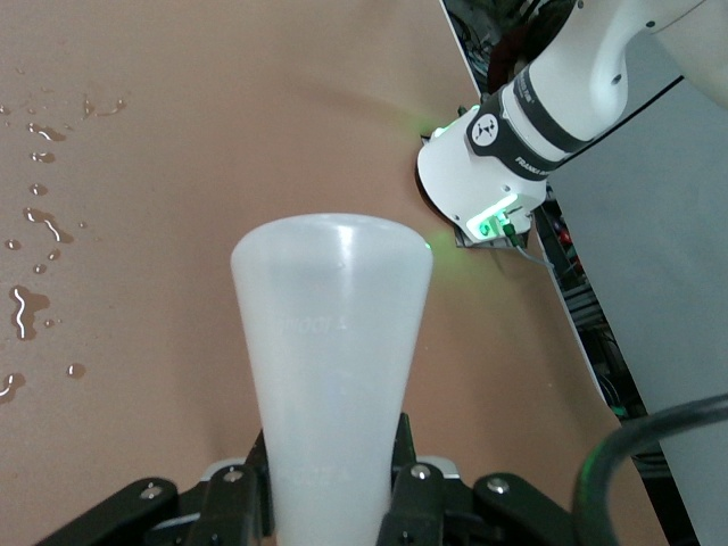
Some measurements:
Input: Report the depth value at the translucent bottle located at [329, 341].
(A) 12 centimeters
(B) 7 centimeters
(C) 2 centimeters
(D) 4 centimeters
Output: A
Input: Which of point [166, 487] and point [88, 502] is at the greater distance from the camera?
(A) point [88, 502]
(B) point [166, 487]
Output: A
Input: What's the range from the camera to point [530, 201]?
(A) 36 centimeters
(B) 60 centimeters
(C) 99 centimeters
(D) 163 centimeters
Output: B
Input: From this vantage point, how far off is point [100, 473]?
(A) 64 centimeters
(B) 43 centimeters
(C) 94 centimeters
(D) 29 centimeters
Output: D
